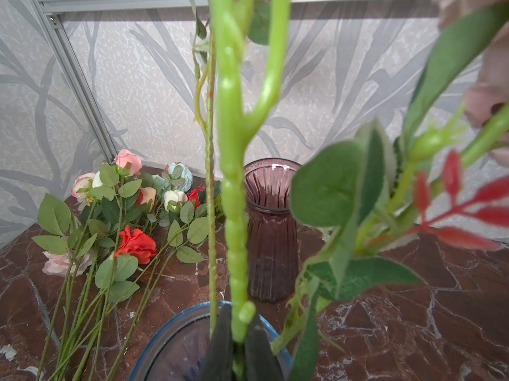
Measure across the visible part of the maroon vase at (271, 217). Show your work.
Actual span ≈ 22.0 cm
Opposite edges: (270, 302), (272, 158)
Span in pixels = √((272 − 270)² + (302 − 158)²) = 144 px
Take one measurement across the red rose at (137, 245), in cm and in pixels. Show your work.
Actual span ≈ 6.1 cm
Opposite edges: (122, 241), (156, 251)
Span in pixels = √((156 − 122)² + (251 − 241)²) = 35 px
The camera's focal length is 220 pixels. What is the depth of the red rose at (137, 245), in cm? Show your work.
Distance from the camera = focal length × actual span ÷ span in pixels = 220 × 6.1 ÷ 35 = 38.3 cm
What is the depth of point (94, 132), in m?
0.714
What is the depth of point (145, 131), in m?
0.669
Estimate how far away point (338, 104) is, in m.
0.433
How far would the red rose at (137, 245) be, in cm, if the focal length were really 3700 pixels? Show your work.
Distance from the camera = focal length × actual span ÷ span in pixels = 3700 × 6.1 ÷ 35 = 644.9 cm
